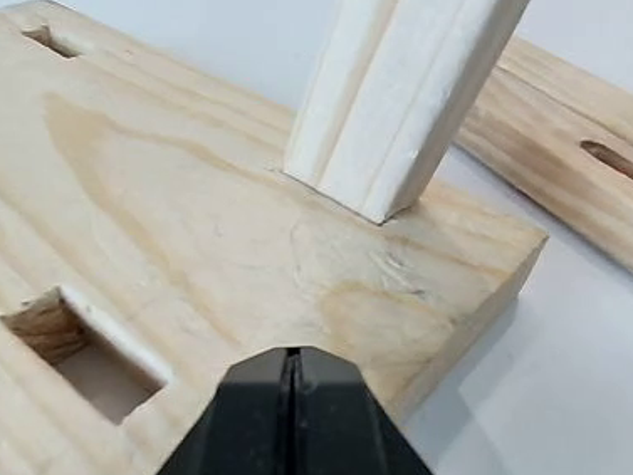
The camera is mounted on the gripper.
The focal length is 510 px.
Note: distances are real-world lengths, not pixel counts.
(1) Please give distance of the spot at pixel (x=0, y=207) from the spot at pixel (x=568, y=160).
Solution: I get 7.4 inches.
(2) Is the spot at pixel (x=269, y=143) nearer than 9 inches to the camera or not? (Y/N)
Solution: Y
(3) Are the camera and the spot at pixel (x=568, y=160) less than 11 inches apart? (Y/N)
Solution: Y
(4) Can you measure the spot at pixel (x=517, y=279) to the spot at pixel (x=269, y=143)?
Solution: ~3.3 inches
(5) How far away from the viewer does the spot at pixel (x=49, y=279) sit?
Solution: That's 4.4 inches.
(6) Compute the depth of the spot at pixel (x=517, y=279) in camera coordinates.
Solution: Estimated at 5.7 inches.
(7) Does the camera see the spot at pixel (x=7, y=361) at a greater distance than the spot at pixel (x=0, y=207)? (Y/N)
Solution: N
